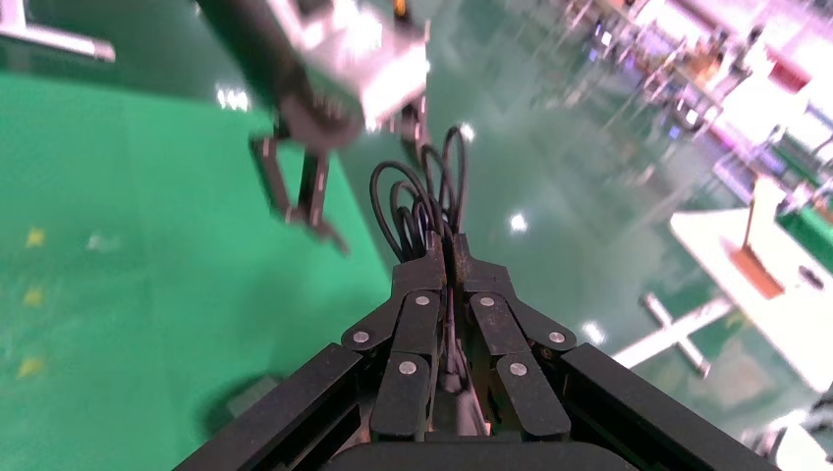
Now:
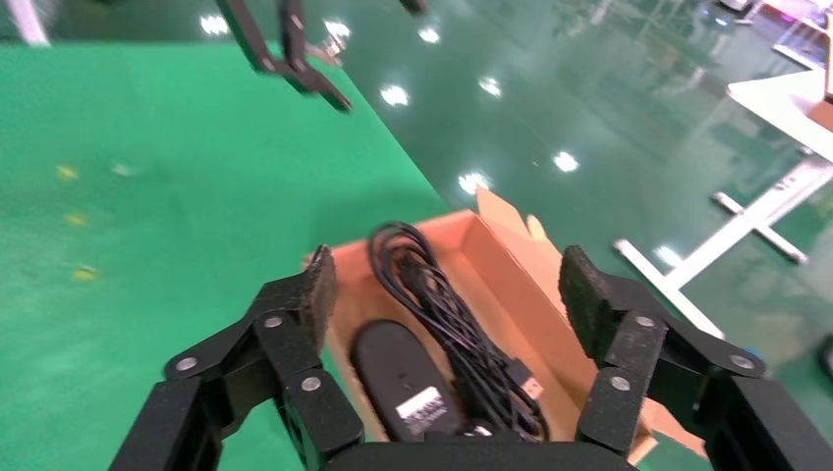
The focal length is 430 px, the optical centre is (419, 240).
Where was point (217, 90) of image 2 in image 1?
[204, 158]
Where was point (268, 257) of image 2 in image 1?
[226, 358]
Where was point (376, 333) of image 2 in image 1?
hidden
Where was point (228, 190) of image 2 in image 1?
[197, 277]
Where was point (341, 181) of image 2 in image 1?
[310, 274]
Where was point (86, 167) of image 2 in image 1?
[55, 236]
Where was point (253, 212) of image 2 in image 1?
[219, 304]
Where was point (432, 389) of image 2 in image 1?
out of view
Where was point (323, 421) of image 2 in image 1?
on the gripper
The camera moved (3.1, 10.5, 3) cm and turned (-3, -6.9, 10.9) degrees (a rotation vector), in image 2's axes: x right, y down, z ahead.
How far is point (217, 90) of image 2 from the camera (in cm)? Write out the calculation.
Same point in image 1: (204, 158)
Lens distortion: small
With the camera's turn undone = (204, 158) rotated by (3, 6.9, -10.9) degrees = (251, 175)
Shift in y = 175 - 90 = 85 px
Pixels from centre = 175 - 240 = -65 px
Depth = (focal length × move down - pixels from centre × move ahead) / shift = (430 × 10.5 - (-65) × 3) / 85 = (4515 - (-195)) / 85 = 4710 / 85 = 55.4 cm
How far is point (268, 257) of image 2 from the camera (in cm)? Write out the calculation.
Same point in image 1: (226, 358)
Lens distortion: small
With the camera's turn undone = (226, 358) rotated by (3, 6.9, -10.9) degrees = (309, 357)
Shift in y = 357 - 257 = 100 px
Pixels from centre = 357 - 240 = 117 px
Depth = (focal length × move down - pixels from centre × move ahead) / shift = (430 × 10.5 - 117 × 3) / 100 = (4515 - 351) / 100 = 4164 / 100 = 41.6 cm
